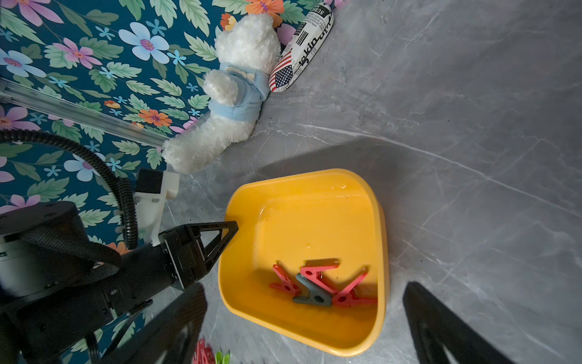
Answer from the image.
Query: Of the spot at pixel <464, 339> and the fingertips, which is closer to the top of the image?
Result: The fingertips
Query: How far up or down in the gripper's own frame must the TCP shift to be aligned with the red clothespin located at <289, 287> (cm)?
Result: Down by 17.1cm
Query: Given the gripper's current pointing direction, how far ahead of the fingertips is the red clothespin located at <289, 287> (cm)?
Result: 13.0cm
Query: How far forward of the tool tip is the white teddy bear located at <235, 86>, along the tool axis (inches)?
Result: 11.4in
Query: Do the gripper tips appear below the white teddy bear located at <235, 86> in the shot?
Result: Yep
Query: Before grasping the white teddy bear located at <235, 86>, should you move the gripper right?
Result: Nope
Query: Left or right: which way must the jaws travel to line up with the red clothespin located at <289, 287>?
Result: Left
